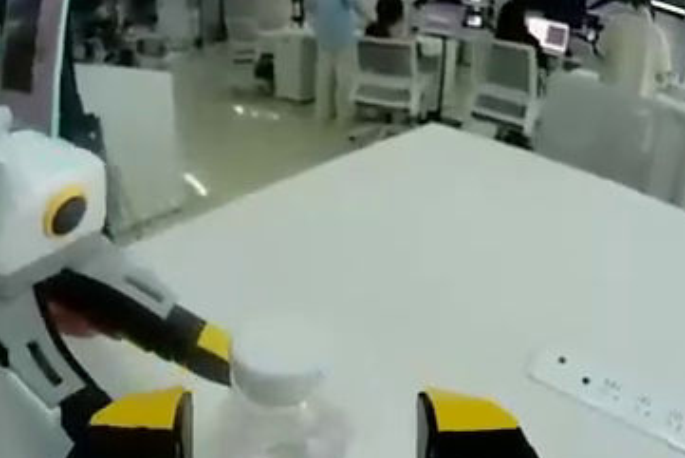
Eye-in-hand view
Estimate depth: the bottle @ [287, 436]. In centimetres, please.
It's about 13 centimetres away.
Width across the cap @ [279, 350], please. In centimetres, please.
Probably around 3 centimetres.
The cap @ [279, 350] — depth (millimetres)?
Estimated at 120 millimetres.
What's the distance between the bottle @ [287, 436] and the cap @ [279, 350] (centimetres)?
Approximately 4 centimetres.
